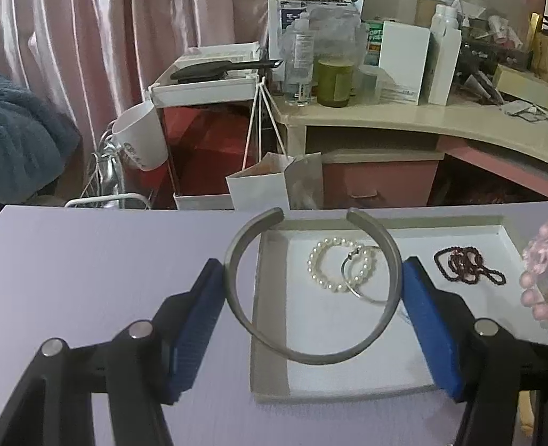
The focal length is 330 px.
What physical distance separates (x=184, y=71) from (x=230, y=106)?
0.583 ft

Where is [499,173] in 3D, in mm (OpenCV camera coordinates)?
(514, -103, 618)

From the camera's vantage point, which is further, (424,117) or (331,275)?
(424,117)

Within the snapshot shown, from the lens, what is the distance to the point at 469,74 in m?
0.763

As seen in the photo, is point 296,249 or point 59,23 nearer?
point 296,249

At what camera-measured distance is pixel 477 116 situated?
663mm

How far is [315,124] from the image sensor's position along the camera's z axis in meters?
0.621

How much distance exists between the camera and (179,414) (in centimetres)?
22.1

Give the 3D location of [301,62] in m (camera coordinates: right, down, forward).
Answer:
(0.051, -0.320, 0.598)

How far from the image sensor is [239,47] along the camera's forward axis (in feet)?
2.645

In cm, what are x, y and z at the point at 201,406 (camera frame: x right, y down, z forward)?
(-6.1, 14.6, 22.7)

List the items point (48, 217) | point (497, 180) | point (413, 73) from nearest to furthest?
point (48, 217) < point (413, 73) < point (497, 180)

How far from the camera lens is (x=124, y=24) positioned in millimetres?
738

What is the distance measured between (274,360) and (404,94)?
2.172ft

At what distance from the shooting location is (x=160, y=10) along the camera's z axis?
759 mm

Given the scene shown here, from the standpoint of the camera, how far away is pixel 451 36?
57.6 centimetres

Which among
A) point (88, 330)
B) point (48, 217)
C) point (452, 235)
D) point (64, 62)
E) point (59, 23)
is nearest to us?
point (88, 330)

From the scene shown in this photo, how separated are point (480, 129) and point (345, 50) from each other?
1.166ft

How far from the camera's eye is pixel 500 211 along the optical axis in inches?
15.01

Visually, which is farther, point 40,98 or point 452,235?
point 40,98

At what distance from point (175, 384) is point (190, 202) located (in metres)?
0.668

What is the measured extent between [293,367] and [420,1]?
105.5 cm

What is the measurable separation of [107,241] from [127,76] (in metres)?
0.698
